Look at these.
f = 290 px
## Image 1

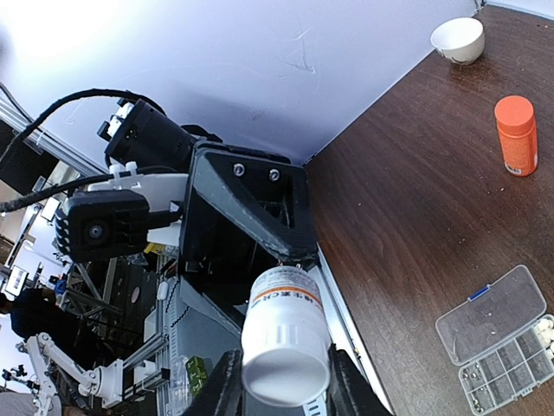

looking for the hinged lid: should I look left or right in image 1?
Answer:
Right
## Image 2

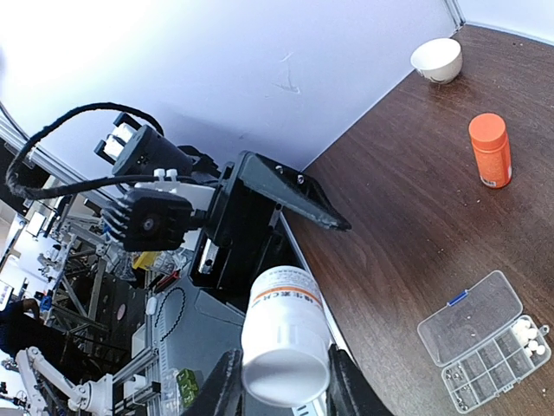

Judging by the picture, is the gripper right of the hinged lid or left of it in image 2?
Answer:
Left
